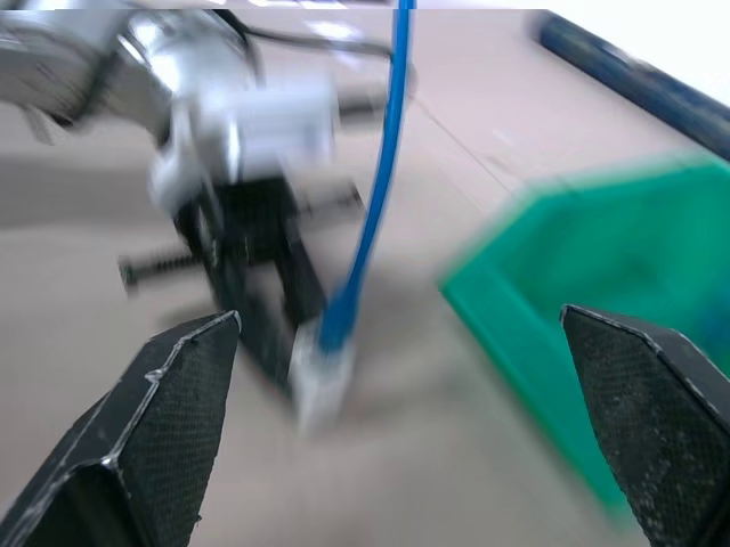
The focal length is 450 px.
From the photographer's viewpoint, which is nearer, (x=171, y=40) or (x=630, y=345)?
(x=630, y=345)

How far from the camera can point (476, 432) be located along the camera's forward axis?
0.196m

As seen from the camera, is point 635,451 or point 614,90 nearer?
point 635,451

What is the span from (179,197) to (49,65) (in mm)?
96

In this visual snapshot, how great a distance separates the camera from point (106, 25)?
8.00 inches

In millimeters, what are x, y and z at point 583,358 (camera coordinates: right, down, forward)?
(46, 18, 92)

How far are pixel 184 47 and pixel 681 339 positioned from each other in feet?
0.713

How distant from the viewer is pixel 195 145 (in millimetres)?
162

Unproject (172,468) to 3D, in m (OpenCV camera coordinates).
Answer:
(-0.028, 0.030, 0.068)

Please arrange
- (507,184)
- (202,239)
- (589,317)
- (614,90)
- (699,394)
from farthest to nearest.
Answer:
(614,90) → (507,184) → (202,239) → (589,317) → (699,394)

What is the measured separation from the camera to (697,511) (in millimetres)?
61

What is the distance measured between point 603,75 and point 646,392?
58.5 centimetres

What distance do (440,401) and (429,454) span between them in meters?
0.026

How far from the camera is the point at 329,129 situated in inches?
6.23

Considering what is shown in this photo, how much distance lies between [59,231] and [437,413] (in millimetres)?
215

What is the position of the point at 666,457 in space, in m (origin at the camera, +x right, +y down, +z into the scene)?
(0.046, 0.028, 0.067)

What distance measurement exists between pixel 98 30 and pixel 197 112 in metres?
0.098

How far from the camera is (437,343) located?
0.225 metres

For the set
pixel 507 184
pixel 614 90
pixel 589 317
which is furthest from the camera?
pixel 614 90

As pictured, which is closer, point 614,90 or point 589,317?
point 589,317

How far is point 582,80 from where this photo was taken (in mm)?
552

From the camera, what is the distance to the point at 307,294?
0.192 metres

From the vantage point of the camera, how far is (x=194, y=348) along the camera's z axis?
0.255ft
